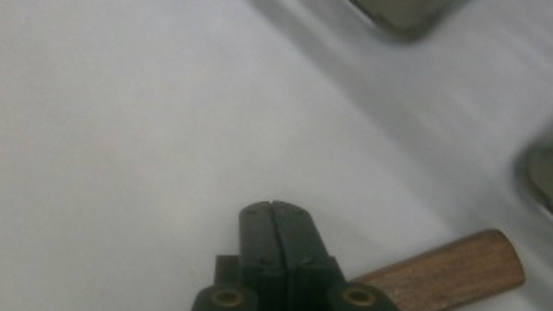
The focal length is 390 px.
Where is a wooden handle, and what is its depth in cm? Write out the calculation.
Location: (446, 275)
Opposite edges: (430, 252), (452, 309)
Size in pixels = sqrt((452 - 430)**2 + (309 - 252)**2) = 61 px
True size ~ 1.6 cm
Distance = focal length * true size / size in pixels = 390 * 1.6 / 61 = 10.2 cm
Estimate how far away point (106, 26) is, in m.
0.13
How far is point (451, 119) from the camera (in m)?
0.12
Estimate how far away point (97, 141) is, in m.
0.12
